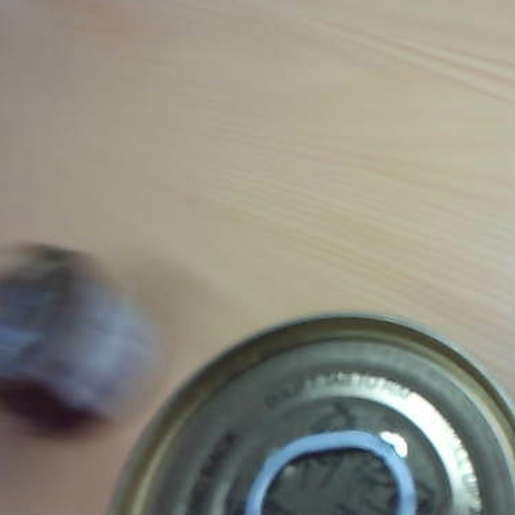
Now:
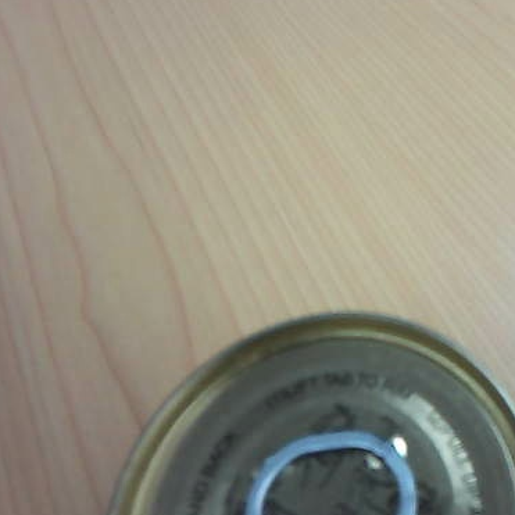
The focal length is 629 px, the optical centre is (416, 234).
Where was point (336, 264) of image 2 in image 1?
[92, 238]
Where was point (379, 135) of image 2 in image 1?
[123, 162]
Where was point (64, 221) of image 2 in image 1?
out of view
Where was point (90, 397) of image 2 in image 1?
out of view
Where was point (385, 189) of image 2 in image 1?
[125, 188]
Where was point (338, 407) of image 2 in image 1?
moved
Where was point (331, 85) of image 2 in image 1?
[92, 149]
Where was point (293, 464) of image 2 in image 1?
moved
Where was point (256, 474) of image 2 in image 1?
moved
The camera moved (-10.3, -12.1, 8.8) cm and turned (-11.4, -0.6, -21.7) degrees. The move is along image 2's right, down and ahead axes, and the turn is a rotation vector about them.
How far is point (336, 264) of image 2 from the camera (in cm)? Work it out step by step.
Match in image 1: (92, 238)
Lens distortion: small
Without the rotation = (92, 238) rotated by (11.4, 0.6, 21.7) degrees = (134, -10)
Parallax in y = -10 − 264 = -274 px
Pixels from centre = -10 − 234 = -244 px
Depth = (focal length × move down − pixels from centre × move ahead) ÷ parallax = (629 × (-12.1) − (-244) × 8.8) ÷ (-274) = (-7610.9 − (-2147.2)) ÷ (-274) = -5463.7 ÷ (-274) = 19.9 cm
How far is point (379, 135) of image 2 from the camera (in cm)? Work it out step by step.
Match in image 1: (123, 162)
Lens distortion: small
Without the rotation = (123, 162) rotated by (11.4, 0.6, 21.7) degrees = (187, -76)
Parallax in y = -76 − 135 = -211 px
Pixels from centre = -76 − 234 = -310 px
Depth = (focal length × move down − pixels from centre × move ahead) ÷ parallax = (629 × (-12.1) − (-310) × 8.8) ÷ (-211) = (-7610.9 − (-2728)) ÷ (-211) = -4882.9 ÷ (-211) = 23.1 cm
